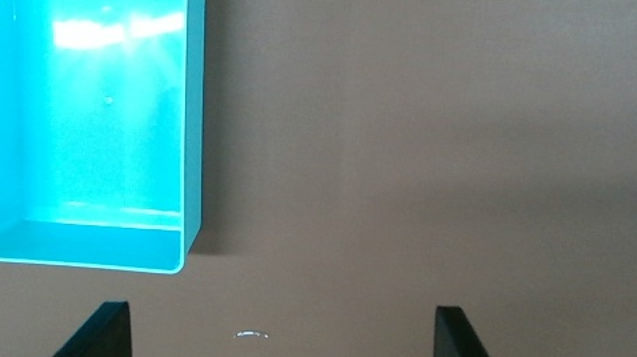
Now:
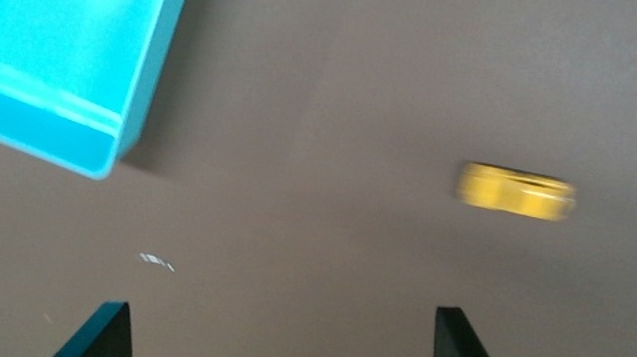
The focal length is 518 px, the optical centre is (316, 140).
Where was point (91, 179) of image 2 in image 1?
[169, 276]
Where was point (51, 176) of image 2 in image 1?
[135, 285]
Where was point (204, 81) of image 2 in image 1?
[242, 156]
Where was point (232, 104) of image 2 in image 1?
[273, 168]
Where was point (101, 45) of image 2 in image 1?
[144, 155]
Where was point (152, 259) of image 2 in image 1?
[246, 333]
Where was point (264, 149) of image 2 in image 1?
[315, 200]
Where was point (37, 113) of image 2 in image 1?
[108, 232]
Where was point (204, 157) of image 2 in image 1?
[264, 225]
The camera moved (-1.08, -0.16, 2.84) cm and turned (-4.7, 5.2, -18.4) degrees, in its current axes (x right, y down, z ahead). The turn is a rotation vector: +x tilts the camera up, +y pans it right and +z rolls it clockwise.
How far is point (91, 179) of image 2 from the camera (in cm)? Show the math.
Same point in image 1: (169, 276)
Lens distortion: small
Without the rotation = (169, 276) rotated by (4.7, -5.2, 18.4) degrees = (90, 174)
Disparity in y = 174 − 179 = -5 px, too small to triangulate
Depth ≈ 58.6 cm
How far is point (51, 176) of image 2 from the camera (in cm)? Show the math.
Same point in image 1: (135, 285)
Lens distortion: small
Without the rotation = (135, 285) rotated by (4.7, -5.2, 18.4) degrees = (53, 172)
Disparity in y = 172 − 176 = -4 px, too small to triangulate
Depth ≈ 58.6 cm
